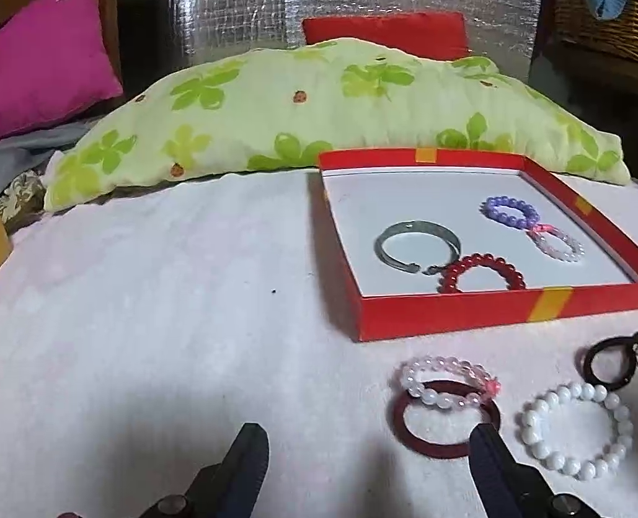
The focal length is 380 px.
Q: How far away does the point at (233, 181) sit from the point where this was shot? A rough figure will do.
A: 44 cm
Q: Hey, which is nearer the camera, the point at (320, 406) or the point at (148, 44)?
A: the point at (320, 406)
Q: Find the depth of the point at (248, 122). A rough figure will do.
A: 44 cm
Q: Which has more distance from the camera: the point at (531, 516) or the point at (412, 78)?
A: the point at (412, 78)
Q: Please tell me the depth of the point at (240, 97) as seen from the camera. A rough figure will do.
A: 45 cm
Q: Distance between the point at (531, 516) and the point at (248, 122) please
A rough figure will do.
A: 46 cm
